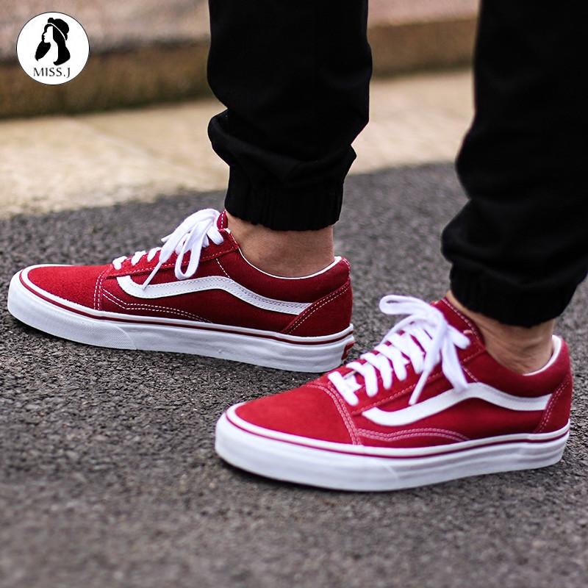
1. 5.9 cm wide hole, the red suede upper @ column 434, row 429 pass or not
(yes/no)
no
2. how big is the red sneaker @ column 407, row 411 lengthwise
around 27.1 cm
